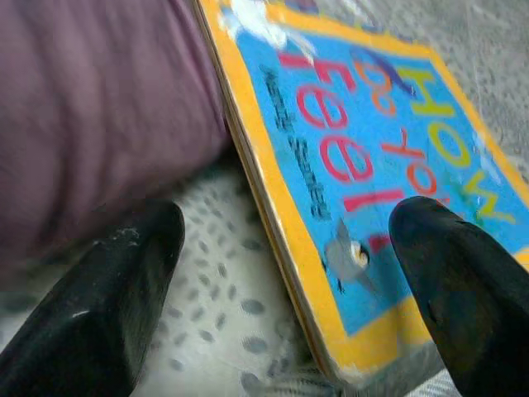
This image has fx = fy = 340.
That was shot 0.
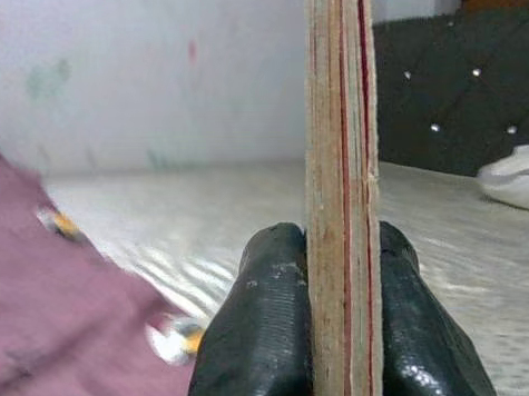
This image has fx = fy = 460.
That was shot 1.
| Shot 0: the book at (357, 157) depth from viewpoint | 135 millimeters |
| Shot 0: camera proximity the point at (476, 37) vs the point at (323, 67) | The point at (323, 67) |
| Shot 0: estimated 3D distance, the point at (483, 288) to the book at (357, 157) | 81 millimeters |
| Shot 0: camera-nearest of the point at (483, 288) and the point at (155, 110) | The point at (483, 288) |
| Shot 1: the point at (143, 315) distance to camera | 481 millimeters |
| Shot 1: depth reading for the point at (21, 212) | 841 millimeters |
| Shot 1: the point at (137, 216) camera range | 946 millimeters |
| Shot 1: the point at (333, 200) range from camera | 64 millimeters |
